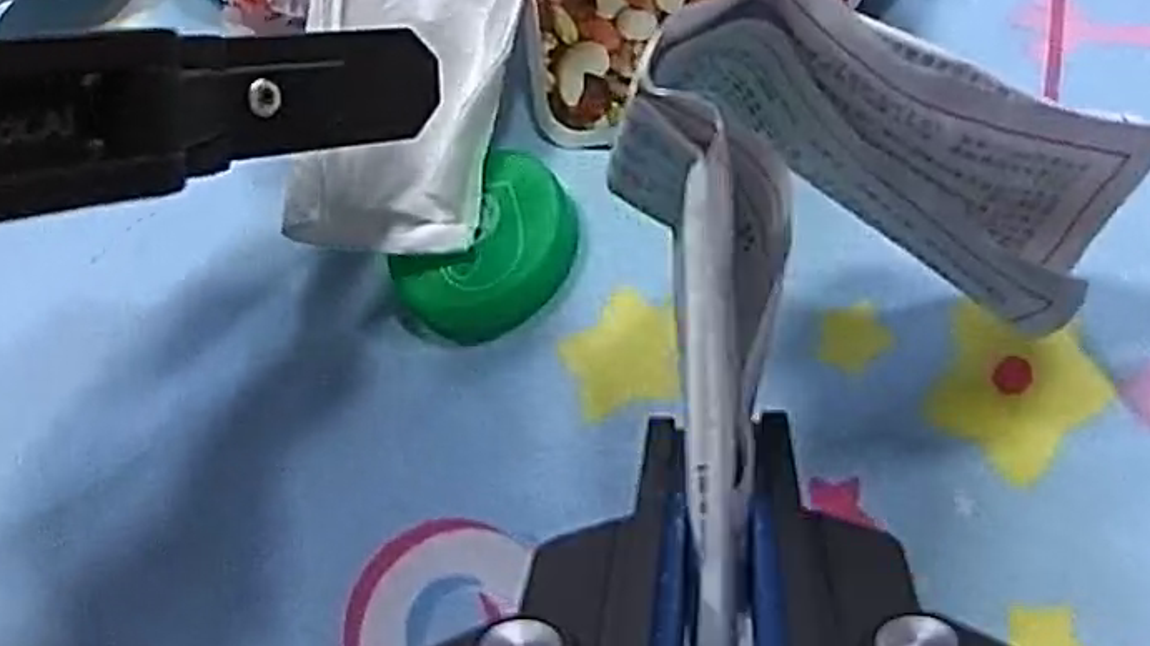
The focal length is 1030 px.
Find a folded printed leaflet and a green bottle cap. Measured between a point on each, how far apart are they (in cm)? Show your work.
Folded printed leaflet: at (886, 132), depth ≈ 12.4 cm
Green bottle cap: at (495, 257), depth ≈ 18.2 cm
Offset across the image ≈ 6.4 cm
Depth offset = 18.2 − 12.4 = 5.8 cm
Straight-line distance = √(offset across the image² + depth offset²) = √(6.4² + 5.8²) = 8.6 cm
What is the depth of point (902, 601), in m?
0.090
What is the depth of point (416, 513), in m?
0.165
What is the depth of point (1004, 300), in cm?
15.1
